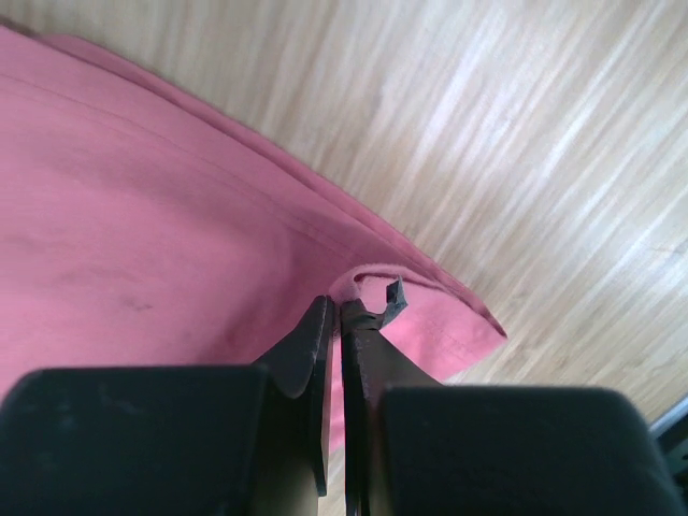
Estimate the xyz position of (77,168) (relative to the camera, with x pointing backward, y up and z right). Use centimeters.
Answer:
(-17.5, 3.7, -11.2)

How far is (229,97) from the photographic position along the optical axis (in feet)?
0.53

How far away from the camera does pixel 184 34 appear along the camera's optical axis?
15.2 centimetres

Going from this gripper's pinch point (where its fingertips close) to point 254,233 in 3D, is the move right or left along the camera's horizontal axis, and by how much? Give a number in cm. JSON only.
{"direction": "left", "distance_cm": 3.9}

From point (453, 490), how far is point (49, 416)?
0.03 meters

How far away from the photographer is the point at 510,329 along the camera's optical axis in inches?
8.82

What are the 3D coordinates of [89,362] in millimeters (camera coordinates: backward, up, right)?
(-239, -60, -147)

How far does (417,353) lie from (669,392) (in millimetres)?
164

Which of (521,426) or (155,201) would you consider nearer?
(521,426)

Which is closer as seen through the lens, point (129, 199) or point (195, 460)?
point (195, 460)

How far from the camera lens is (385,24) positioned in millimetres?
151

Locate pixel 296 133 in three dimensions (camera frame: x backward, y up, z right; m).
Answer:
(-0.170, 0.050, -0.020)

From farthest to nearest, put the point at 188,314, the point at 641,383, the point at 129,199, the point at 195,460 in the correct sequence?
the point at 641,383, the point at 188,314, the point at 129,199, the point at 195,460

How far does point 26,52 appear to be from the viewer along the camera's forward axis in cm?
14.9

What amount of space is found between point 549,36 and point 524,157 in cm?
4.6

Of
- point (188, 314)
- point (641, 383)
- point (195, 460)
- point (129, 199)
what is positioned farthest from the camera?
point (641, 383)

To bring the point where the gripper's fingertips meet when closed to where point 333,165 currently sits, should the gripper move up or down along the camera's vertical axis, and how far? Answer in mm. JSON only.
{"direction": "up", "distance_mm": 57}

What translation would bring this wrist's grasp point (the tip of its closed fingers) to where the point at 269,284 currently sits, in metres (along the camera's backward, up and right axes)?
(-0.060, 0.005, -0.035)

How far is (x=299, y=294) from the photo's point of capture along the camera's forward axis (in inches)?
8.28

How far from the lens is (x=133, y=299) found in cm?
21.5

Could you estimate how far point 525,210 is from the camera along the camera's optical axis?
18.9cm

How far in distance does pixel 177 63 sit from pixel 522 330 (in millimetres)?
205

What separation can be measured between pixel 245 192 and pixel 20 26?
98 mm

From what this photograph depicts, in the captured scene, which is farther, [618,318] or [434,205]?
[618,318]

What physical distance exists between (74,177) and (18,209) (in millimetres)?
32

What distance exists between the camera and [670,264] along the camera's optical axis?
207 millimetres

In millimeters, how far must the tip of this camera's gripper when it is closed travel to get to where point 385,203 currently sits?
59
